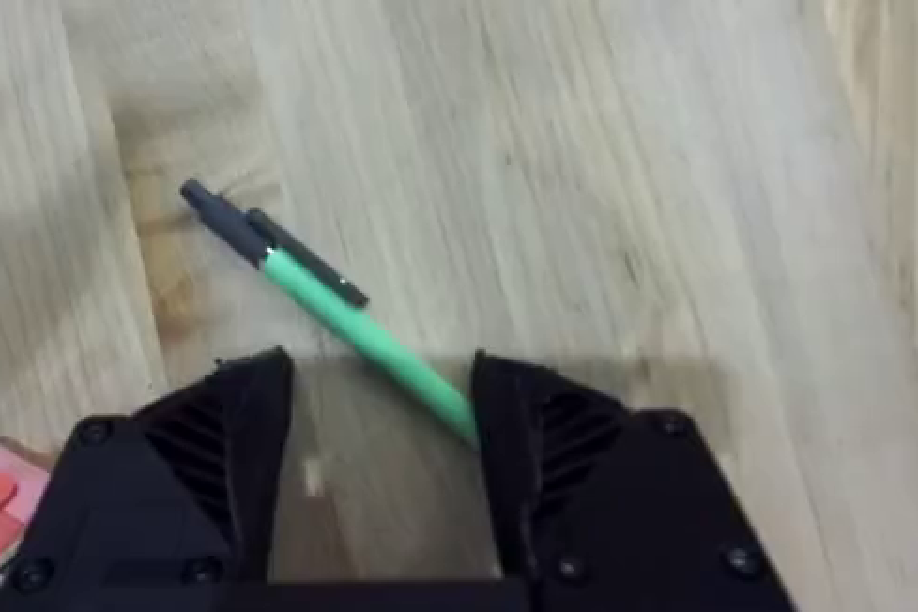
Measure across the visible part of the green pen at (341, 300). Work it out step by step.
Real span: about 1.4 cm
Edges: (324, 321), (354, 285)
Apparent span = sqrt((354 - 324)^2 + (321 - 285)^2) = 47 px
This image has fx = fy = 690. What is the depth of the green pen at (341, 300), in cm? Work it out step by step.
Distance = focal length * real span / apparent span = 690 * 1.4 / 47 = 20.6 cm
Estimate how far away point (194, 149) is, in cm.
21.0
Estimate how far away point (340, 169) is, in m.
0.21
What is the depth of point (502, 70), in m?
0.21
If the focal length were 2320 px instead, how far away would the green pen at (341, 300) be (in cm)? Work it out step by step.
Distance = focal length * real span / apparent span = 2320 * 1.4 / 47 = 69.1 cm
